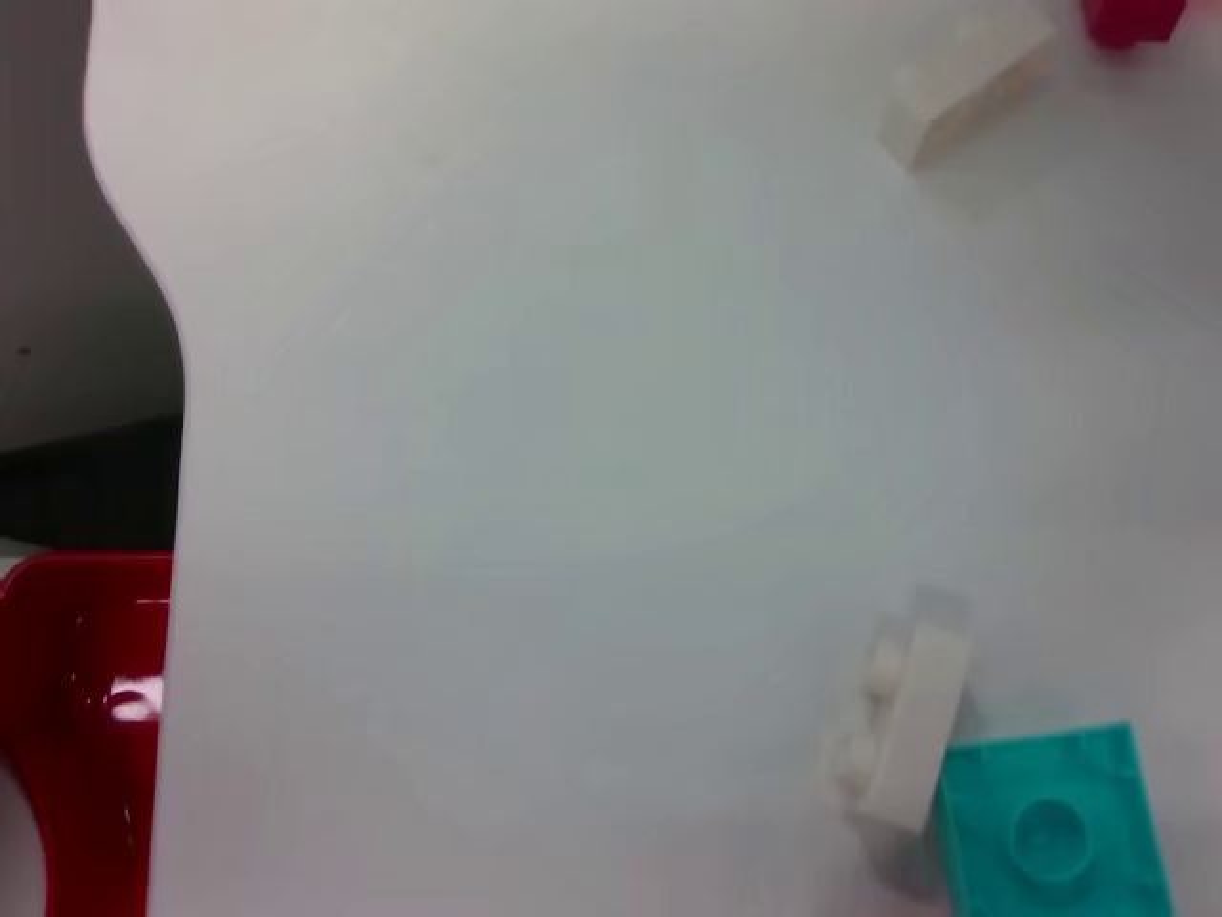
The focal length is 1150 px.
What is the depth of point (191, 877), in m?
0.190
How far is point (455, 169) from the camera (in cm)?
22.2
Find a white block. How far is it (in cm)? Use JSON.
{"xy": [995, 52], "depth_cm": 21.5}
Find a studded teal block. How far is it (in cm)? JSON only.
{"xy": [1045, 826], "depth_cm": 18.2}
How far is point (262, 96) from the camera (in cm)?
22.6
